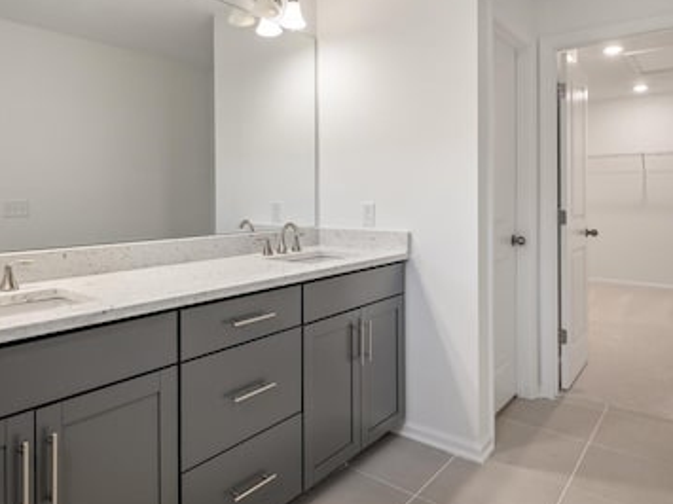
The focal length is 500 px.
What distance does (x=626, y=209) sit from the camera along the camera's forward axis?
6.57 metres

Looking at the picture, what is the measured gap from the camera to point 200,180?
7.34 feet

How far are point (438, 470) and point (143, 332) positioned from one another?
1496 millimetres

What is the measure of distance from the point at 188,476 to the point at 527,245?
2.20 m

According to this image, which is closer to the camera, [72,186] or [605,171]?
[72,186]

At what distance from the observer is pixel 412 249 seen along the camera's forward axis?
2.46 meters

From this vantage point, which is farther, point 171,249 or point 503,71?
point 503,71

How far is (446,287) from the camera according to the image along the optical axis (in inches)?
93.2

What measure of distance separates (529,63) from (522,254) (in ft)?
3.58

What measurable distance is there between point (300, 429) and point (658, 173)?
6241mm

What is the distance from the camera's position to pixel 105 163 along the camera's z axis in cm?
186

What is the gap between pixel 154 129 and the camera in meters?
2.03

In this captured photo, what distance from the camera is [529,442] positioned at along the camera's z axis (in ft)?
8.27

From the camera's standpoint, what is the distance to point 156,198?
2.06 metres

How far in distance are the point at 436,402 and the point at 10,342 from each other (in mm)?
1863

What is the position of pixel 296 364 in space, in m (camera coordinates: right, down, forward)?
(-0.15, 0.40, 1.85)

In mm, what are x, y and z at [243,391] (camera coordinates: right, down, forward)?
(-300, 437, 1643)

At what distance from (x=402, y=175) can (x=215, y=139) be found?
91 cm

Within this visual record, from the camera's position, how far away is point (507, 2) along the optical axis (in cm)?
248

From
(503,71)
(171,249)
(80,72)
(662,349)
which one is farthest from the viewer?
(662,349)

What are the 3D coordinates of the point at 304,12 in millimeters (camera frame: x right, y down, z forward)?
(-177, -1304, 2618)

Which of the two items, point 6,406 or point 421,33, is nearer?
point 6,406

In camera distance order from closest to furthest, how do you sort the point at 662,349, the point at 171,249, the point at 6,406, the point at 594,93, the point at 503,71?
1. the point at 6,406
2. the point at 171,249
3. the point at 503,71
4. the point at 662,349
5. the point at 594,93
